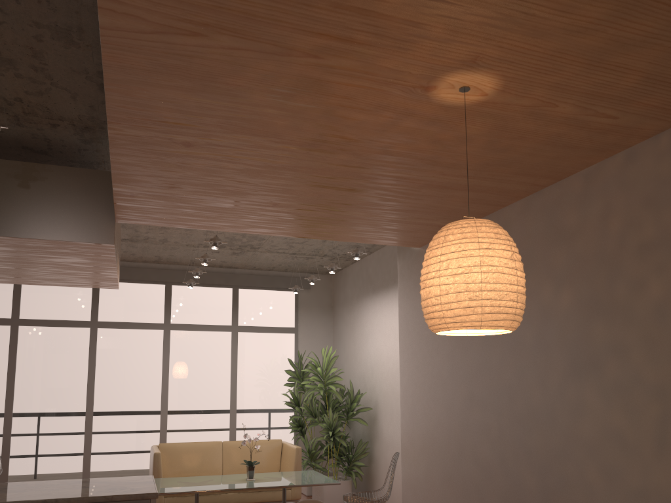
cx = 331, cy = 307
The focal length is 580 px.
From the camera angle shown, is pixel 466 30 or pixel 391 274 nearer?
pixel 466 30

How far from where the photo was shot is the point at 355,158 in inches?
125

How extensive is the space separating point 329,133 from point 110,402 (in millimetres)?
6685

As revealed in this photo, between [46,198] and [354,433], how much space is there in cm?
555

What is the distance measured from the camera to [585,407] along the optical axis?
3.26m

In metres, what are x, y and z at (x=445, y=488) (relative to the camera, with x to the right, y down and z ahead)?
(0.92, 1.45, 4.65)

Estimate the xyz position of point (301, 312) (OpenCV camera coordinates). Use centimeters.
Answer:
(-49, 8, 943)

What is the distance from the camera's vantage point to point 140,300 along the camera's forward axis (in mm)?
8621

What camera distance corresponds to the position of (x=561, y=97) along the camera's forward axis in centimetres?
251

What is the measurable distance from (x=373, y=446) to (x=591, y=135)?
5.65 metres

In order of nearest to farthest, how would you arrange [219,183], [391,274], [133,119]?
1. [133,119]
2. [219,183]
3. [391,274]

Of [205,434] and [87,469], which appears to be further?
[205,434]

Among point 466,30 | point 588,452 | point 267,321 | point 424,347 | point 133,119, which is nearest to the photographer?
point 466,30

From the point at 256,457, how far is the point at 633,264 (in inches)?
226

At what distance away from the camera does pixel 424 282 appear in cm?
228

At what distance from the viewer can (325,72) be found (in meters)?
2.31

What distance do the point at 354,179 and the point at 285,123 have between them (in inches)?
32.7

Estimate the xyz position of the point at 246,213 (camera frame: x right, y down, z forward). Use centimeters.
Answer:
(-62, -68, 420)

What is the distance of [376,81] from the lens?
93.6 inches

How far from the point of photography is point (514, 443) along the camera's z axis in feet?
12.6

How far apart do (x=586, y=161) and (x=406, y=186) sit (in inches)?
40.7

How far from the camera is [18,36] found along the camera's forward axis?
3.07m

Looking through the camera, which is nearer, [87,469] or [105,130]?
[105,130]
